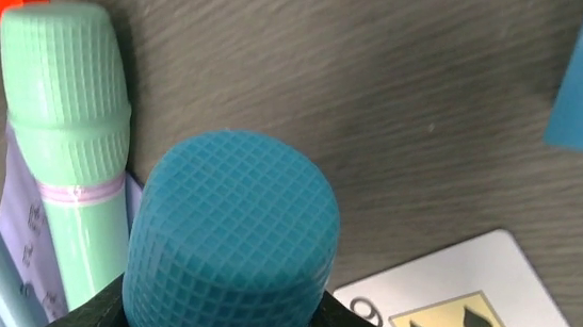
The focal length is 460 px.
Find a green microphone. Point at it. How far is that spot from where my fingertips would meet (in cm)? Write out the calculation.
Where the fingertips would meet: pixel (219, 283), depth: about 14.9 cm
Green microphone: pixel (64, 78), depth: about 15.3 cm
Forward = object depth - fingertip depth = 15.3 - 14.9 = 0.4 cm
Right of the fingertips: about -5.2 cm
Down from the fingertips: about -6.8 cm
Straight-line distance = sqrt(forward^2 + right^2 + down^2) = sqrt(0.4^2 + (-5.2)^2 + (-6.8)^2) = 8.6 cm
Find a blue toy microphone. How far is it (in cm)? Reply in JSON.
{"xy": [237, 222], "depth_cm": 8.0}
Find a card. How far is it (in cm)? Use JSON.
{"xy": [463, 301], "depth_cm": 13.9}
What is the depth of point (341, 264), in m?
0.161
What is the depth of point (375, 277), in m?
0.154
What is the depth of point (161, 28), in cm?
16.6
